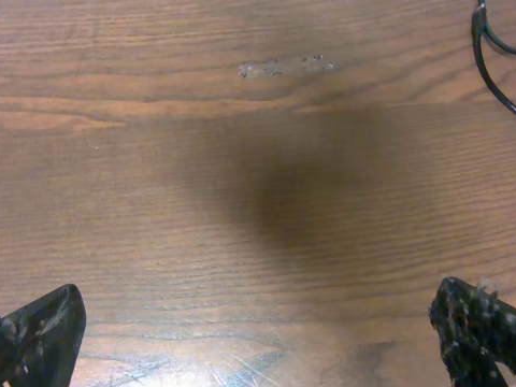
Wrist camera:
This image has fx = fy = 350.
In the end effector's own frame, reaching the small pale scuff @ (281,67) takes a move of 25 mm right, 44 mm up and 248 mm forward.
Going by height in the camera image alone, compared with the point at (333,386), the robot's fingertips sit higher.
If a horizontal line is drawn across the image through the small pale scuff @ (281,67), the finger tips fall below it.
